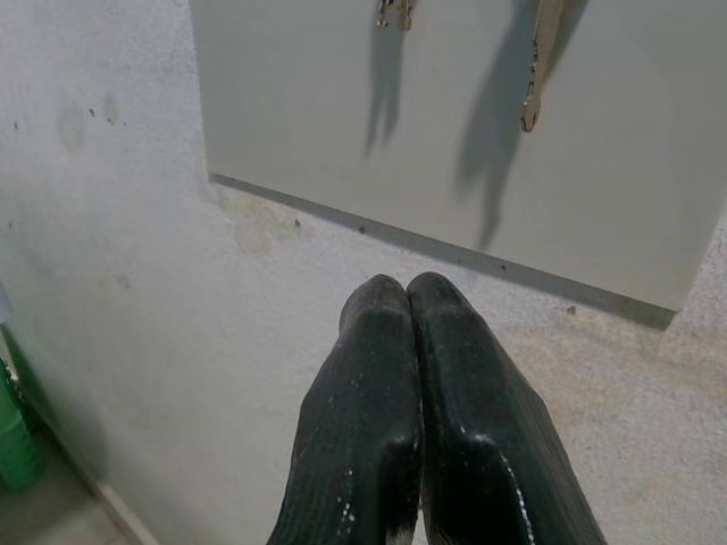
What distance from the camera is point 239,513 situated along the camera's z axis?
56.3 cm

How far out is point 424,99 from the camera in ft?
0.703

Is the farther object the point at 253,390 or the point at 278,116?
the point at 253,390

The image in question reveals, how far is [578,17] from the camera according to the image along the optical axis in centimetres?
16.3

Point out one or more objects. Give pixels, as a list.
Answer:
- hanging key (533, 80)

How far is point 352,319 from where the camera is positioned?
0.078 metres

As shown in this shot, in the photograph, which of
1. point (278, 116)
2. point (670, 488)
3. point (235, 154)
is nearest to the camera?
point (670, 488)

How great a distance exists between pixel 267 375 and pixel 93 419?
685mm

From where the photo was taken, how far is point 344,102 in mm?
245

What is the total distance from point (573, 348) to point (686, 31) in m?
0.132

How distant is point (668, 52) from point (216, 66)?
25.8 cm

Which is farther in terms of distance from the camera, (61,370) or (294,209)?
(61,370)

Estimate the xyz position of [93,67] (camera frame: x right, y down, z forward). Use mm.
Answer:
(-248, -185, 420)

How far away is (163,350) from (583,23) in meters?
0.525

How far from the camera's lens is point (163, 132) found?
1.248 ft

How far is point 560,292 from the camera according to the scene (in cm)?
20.8

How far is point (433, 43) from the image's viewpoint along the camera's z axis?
0.663ft

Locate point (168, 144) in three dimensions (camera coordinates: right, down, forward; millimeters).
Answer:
(-162, -103, 380)
